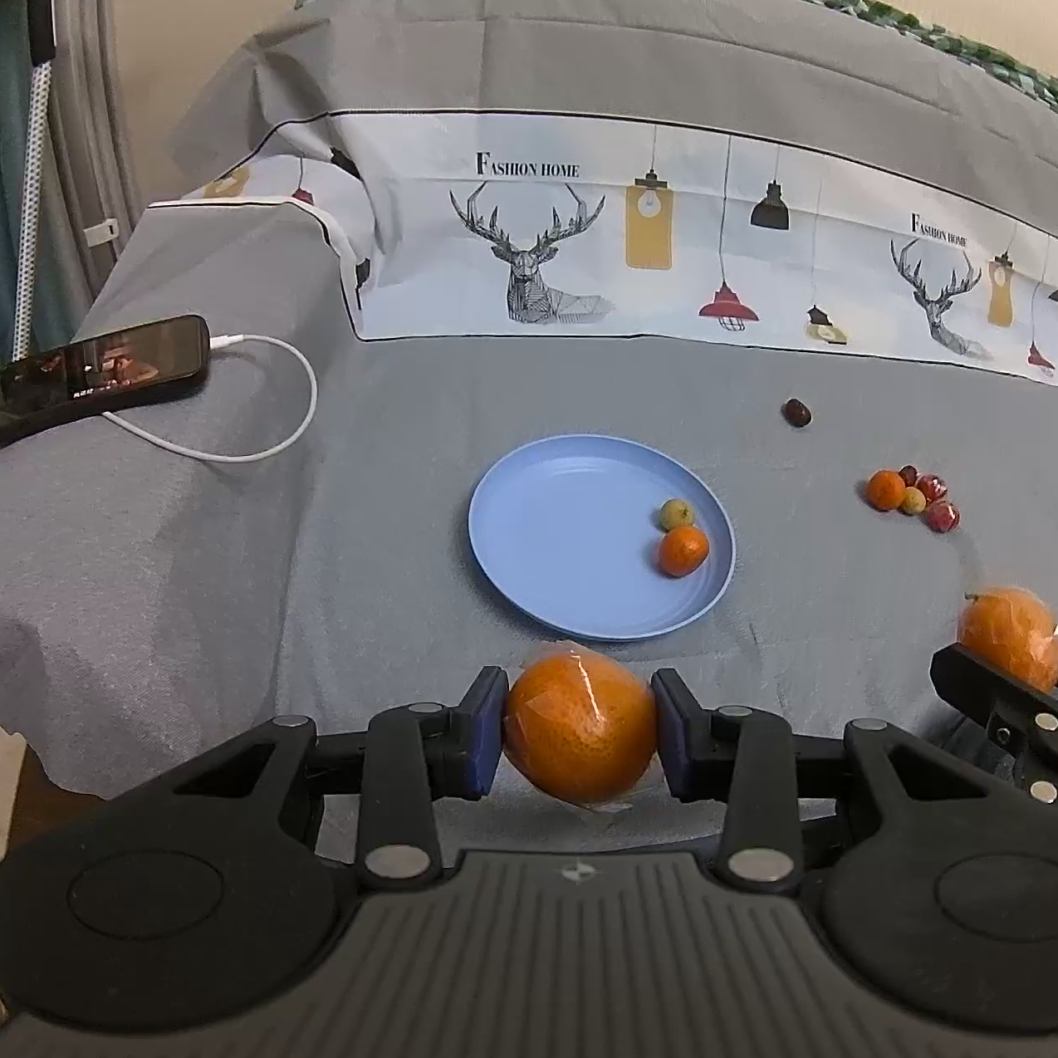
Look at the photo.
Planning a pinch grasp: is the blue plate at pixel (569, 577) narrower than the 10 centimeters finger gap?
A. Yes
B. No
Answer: B
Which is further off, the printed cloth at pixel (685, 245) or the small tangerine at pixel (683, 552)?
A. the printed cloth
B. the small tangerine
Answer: A
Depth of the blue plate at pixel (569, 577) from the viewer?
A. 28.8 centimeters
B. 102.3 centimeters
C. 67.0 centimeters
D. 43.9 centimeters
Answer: D
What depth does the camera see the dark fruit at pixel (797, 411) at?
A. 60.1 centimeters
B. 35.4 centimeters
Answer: A
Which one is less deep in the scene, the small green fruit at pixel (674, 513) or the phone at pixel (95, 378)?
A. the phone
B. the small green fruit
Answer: A
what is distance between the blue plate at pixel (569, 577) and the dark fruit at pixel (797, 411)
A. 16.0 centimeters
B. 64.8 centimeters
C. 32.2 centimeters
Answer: C
